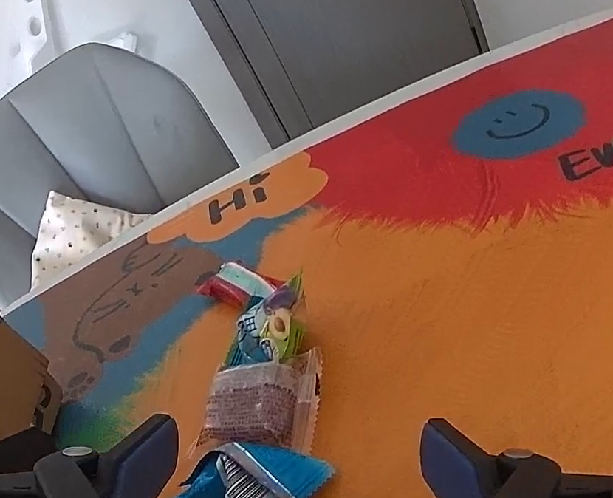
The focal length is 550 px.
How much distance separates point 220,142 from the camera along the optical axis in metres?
0.880

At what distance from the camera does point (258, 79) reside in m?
1.794

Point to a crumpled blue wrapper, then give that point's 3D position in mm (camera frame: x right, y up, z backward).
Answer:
(255,482), at (-19, -87, -193)

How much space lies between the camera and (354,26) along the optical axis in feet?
5.710

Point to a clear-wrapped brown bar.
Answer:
(263, 401)

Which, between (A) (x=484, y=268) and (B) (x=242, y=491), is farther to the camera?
(A) (x=484, y=268)

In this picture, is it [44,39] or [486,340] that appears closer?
[486,340]

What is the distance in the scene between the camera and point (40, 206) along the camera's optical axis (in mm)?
806

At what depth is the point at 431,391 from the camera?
21.6 centimetres

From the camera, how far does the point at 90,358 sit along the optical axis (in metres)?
0.349

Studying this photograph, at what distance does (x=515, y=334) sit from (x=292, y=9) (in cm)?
167.8

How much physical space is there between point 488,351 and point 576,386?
4.3 cm

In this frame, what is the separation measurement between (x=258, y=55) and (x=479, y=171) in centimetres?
157.1

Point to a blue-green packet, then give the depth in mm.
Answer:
(274, 331), 245 mm

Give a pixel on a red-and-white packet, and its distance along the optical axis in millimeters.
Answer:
(238,281), 305 millimeters

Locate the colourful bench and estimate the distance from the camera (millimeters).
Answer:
(577,323), 208 millimeters

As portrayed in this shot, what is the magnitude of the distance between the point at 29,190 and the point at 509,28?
1.445 meters

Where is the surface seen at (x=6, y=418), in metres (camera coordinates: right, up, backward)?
(-0.160, -0.088, -0.253)

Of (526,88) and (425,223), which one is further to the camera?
(526,88)

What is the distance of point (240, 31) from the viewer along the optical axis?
1.694 metres

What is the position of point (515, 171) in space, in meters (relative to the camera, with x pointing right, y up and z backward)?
(0.121, 0.047, -0.305)

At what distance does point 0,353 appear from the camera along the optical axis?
0.886 ft
